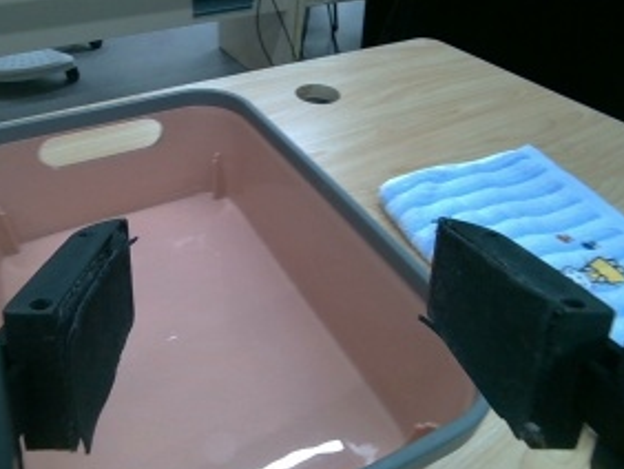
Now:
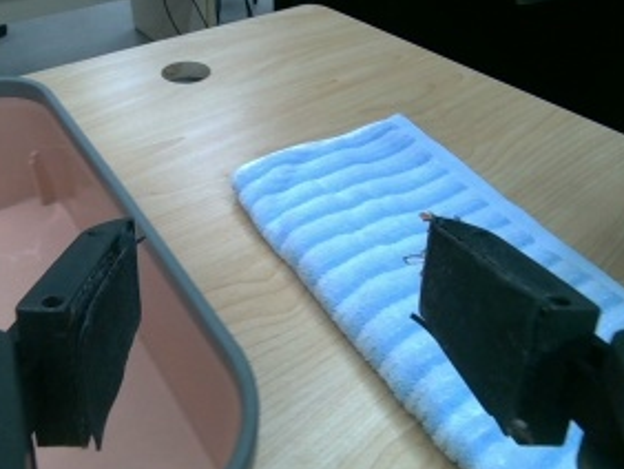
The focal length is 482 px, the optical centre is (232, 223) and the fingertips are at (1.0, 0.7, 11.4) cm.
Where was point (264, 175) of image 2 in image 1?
[410, 190]
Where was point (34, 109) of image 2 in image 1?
[229, 117]
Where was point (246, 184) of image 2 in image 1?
[394, 196]
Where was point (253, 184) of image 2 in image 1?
[401, 197]
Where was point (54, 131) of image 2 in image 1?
[250, 137]
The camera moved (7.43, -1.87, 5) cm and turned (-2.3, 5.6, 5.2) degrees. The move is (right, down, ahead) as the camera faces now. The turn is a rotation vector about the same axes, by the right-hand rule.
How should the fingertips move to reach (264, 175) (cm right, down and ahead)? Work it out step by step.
In image 1: (410, 190)
Lens distortion: small
Corrected for the turn = (410, 190) rotated by (2.3, -5.6, -5.2) degrees = (354, 158)
Disparity in x = 354 − 264 = 90 px
Pixels from centre = 354 − 232 = 122 px
Depth = (focal length × move right − pixels from centre × move ahead) ÷ disparity = (482 × 7.43 − 122 × 5) ÷ 90 = (3581.26 − 610) ÷ 90 = 2971.26 ÷ 90 = 33.0 cm
Right of the camera = (x − centre x) × depth ÷ focal length = (264 − 232) × 33.0 ÷ 482 = 2.2 cm
Down from the camera = (y − centre y) × depth ÷ focal length = (175 − 223) × 33.0 ÷ 482 = -3.3 cm
From the fingertips = (right, down, depth) − fingertips = (2.2, -3.3, 33.0) − (1.0, 0.7, 11.4) = (1.2, -4.0, 21.6) cm
If I closed now, would that point be between the fingertips? no
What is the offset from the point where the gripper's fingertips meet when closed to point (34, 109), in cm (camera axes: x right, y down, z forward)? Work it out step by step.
In image 1: (229, 117)
Lens distortion: small
Corrected for the turn = (229, 117) rotated by (2.3, -5.6, -5.2) degrees = (171, 99)
Disparity in x = 171 − 34 = 137 px
Pixels from centre = 171 − 232 = -61 px
Depth = (focal length × move right − pixels from centre × move ahead) ÷ disparity = (482 × 7.43 − (-61) × 5) ÷ 137 = (3581.26 − (-305)) ÷ 137 = 3886.26 ÷ 137 = 28.4 cm
Right of the camera = (x − centre x) × depth ÷ focal length = (34 − 232) × 28.4 ÷ 482 = -11.7 cm
Down from the camera = (y − centre y) × depth ÷ focal length = (109 − 223) × 28.4 ÷ 482 = -6.7 cm
From the fingertips = (right, down, depth) − fingertips = (-11.7, -6.7, 28.4) − (1.0, 0.7, 11.4) = (-12.7, -7.4, 17.0) cm
If I closed now, would that point be between the fingertips? no
